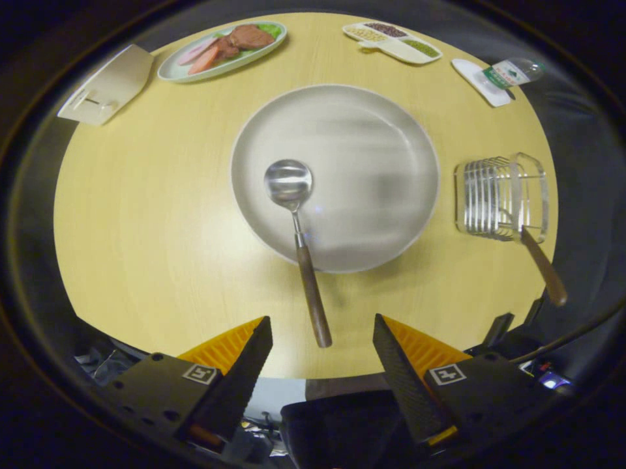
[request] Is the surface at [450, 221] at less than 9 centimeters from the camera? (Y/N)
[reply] N
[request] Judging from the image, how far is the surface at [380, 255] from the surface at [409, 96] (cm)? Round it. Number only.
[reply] 24
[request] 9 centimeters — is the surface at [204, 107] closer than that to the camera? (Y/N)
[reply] N
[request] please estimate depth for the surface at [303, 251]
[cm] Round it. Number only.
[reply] 17
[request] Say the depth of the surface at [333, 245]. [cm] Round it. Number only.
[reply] 20
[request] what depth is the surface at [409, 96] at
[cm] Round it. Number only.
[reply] 20
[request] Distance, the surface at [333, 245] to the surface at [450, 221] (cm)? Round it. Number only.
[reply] 15
